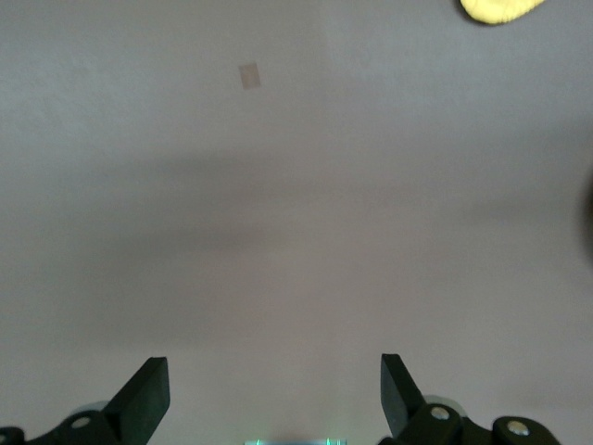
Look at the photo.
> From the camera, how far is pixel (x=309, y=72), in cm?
The depth is 46.0 centimeters.
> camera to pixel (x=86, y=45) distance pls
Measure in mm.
The depth is 461 millimeters.
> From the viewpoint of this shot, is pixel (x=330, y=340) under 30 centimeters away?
No
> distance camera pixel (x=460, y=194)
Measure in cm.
Approximately 50.4 centimeters.
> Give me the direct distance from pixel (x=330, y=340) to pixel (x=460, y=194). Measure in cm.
roughly 30.6 centimeters
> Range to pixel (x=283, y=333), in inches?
It's 23.2 inches away.
